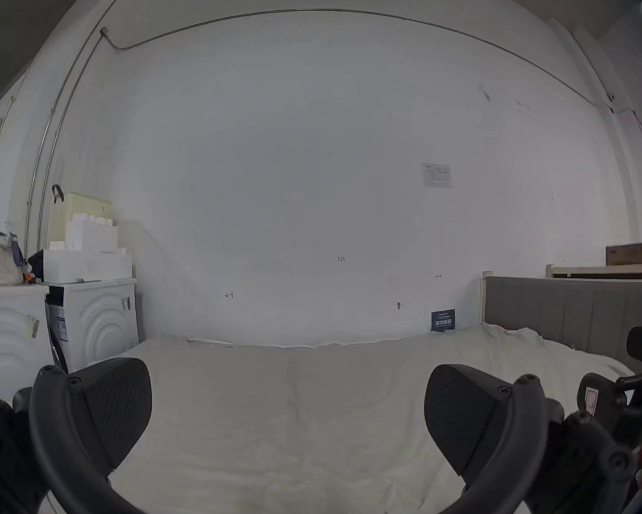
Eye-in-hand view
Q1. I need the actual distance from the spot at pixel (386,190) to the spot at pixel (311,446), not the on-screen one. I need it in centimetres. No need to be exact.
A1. 133 centimetres

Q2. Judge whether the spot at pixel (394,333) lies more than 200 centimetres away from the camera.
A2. Nope

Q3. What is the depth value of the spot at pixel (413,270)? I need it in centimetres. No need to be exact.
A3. 141 centimetres

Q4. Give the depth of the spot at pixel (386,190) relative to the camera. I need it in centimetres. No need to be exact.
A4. 142 centimetres

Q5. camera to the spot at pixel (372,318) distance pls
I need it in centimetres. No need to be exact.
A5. 137 centimetres

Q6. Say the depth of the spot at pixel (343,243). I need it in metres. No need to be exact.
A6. 1.39 metres

